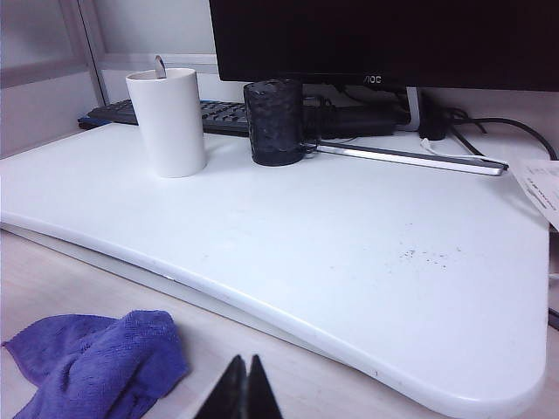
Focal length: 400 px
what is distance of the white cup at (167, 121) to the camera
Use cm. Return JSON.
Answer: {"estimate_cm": 47.4}
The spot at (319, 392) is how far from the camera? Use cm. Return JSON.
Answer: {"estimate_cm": 27.2}
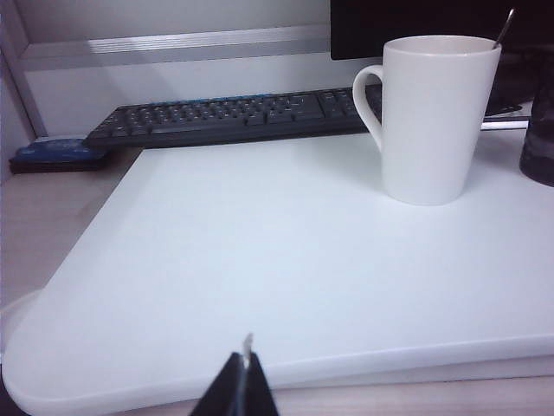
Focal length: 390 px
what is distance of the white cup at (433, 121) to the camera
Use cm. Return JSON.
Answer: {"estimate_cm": 29.5}
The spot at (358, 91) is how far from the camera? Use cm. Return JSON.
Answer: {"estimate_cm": 36.9}
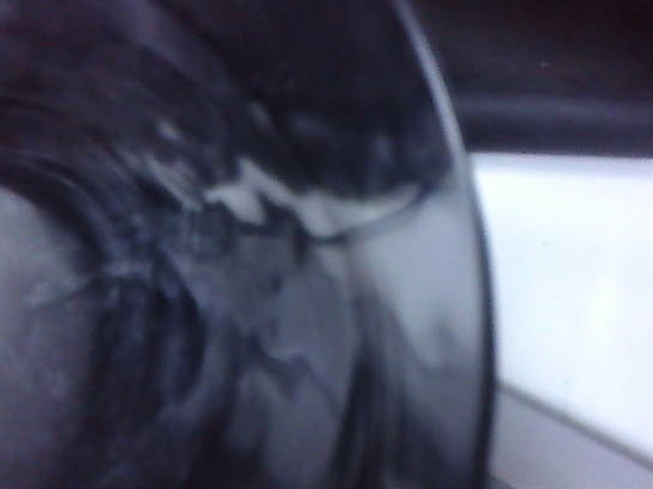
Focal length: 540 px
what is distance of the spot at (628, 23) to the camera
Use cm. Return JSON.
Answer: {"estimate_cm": 12.6}
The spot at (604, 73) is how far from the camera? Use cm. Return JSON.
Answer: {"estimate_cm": 12.3}
